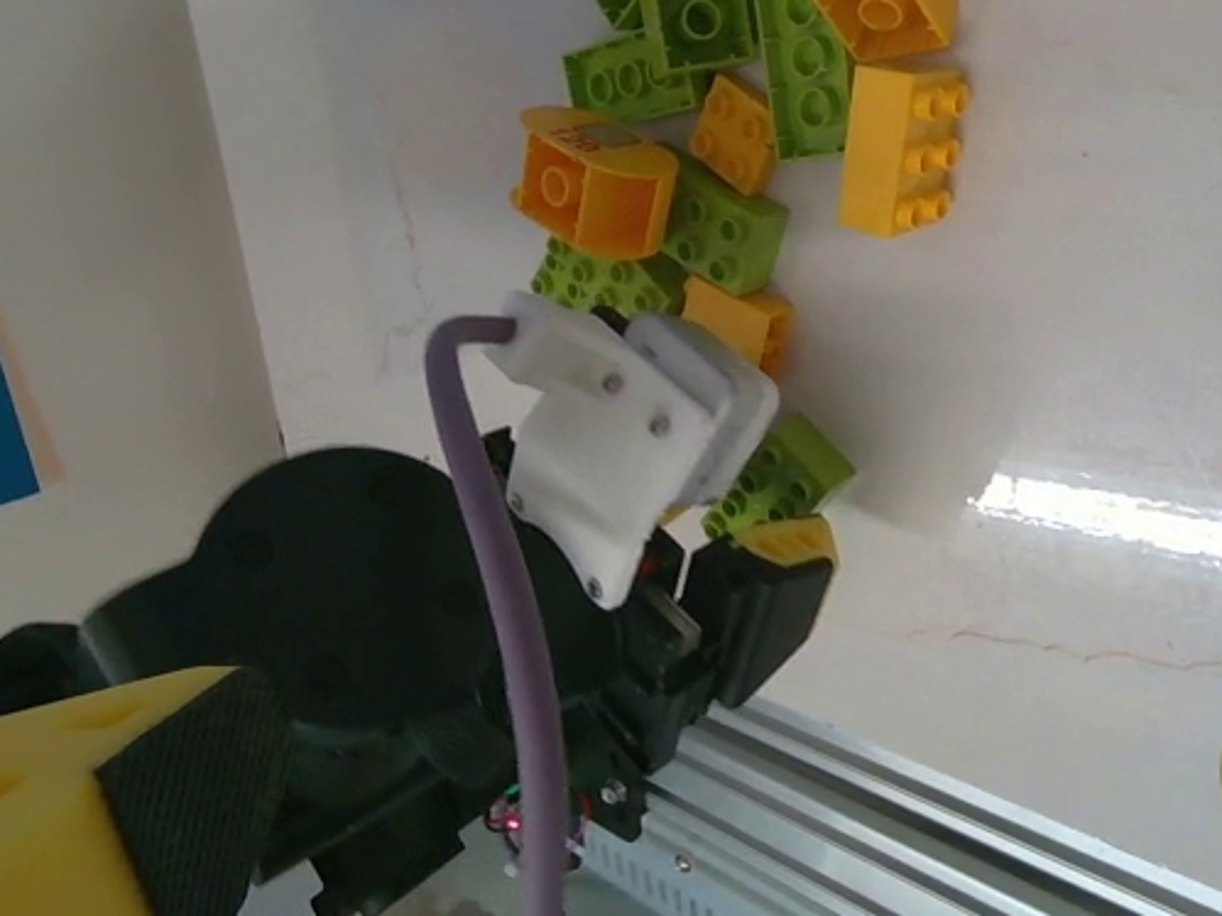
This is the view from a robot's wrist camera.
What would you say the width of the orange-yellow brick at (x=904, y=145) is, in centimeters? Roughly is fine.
approx. 3cm
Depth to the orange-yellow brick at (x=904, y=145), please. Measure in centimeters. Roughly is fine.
approx. 27cm
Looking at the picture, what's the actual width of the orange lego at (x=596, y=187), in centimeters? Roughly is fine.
approx. 5cm
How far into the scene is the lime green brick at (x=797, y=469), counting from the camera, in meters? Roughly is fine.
approx. 0.35m
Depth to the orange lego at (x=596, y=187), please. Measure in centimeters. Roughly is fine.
approx. 32cm
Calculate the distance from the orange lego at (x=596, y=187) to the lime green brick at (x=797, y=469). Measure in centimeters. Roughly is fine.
approx. 12cm
